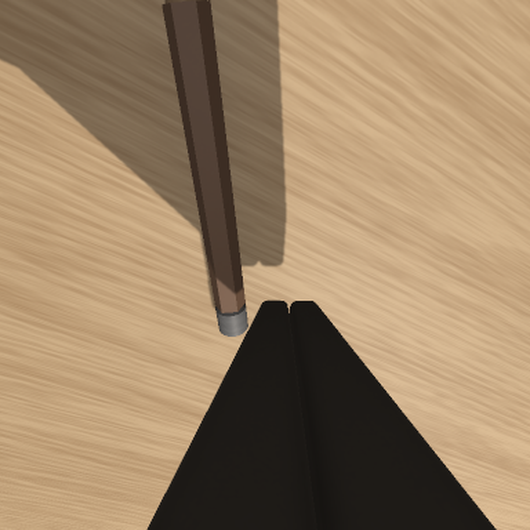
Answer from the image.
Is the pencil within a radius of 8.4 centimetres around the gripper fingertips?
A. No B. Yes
B
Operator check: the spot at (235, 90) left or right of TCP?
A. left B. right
A
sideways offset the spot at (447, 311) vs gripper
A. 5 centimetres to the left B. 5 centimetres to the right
B
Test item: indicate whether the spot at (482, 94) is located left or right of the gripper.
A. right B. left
A
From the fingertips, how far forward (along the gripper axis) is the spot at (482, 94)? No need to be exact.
2 centimetres
